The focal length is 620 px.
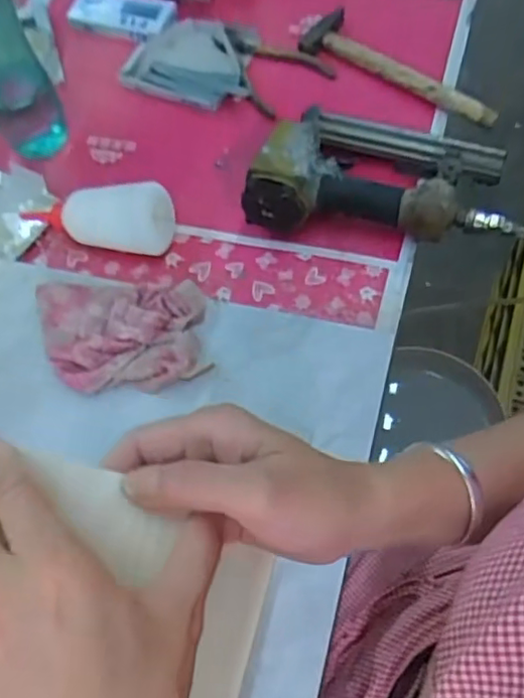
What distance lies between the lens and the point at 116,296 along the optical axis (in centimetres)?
59.5

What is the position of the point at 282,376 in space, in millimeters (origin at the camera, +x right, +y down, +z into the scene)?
(19, 27, 550)

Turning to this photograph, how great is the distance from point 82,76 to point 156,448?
0.66m

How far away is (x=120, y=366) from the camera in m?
0.56

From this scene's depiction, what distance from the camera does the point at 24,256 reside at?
0.68 meters

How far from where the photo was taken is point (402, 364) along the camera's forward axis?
0.94 metres

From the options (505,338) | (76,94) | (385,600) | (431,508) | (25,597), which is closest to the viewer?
(25,597)

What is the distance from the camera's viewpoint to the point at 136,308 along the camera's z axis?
0.58 meters

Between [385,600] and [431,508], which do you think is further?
[385,600]

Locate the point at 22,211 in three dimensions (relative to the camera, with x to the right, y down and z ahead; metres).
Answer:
(-0.254, -0.141, 0.703)

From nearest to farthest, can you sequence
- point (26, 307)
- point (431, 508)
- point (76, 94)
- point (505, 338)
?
point (431, 508), point (26, 307), point (76, 94), point (505, 338)

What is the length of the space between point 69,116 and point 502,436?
0.63m

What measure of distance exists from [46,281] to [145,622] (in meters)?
0.45

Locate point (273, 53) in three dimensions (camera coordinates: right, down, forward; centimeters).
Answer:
(1.6, -33.9, 79.2)

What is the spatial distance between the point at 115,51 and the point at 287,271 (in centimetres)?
40.0

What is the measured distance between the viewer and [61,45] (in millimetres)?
837

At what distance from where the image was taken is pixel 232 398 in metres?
0.55

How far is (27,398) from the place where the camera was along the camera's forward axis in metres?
0.56

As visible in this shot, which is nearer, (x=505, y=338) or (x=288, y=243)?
(x=288, y=243)

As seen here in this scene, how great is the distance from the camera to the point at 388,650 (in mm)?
456

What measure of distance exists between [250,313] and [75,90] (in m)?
0.39

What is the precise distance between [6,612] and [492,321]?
3.731ft

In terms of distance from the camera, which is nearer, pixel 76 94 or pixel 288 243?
pixel 288 243
